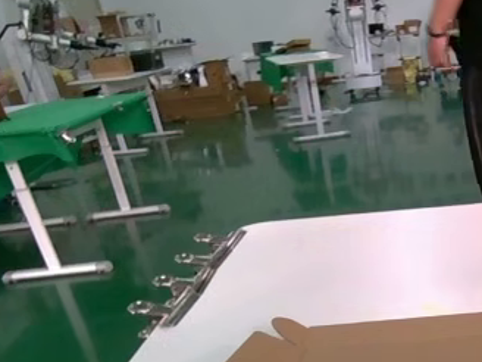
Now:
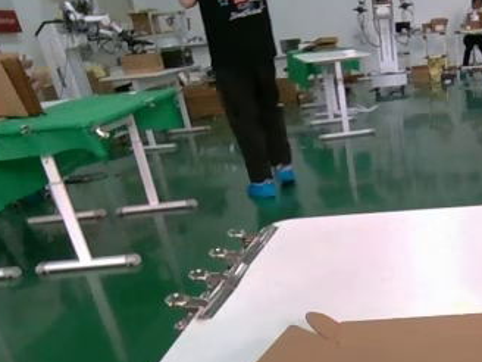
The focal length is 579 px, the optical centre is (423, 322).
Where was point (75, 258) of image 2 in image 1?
[44, 266]
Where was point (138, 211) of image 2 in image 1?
[109, 217]
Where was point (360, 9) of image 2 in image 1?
[333, 11]
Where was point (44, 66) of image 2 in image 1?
[9, 71]
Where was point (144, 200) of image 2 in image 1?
[116, 206]
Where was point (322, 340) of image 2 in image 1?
[289, 346]
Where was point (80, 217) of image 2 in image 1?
[48, 224]
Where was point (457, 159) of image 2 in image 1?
[433, 160]
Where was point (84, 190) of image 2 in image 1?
[53, 196]
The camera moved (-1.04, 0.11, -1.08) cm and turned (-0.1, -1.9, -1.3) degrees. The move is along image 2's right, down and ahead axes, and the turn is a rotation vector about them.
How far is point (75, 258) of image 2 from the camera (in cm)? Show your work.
In image 1: (44, 266)
Lens distortion: too large to triangulate
Estimated depth ≈ 293.1 cm
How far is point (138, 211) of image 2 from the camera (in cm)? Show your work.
In image 1: (109, 217)
Lens distortion: small
Without the rotation = (109, 217) rotated by (0.1, 1.9, 1.3) degrees = (136, 211)
Disparity in x = 136 − 138 = -2 px, too small to triangulate
Estimated depth ≈ 349.6 cm
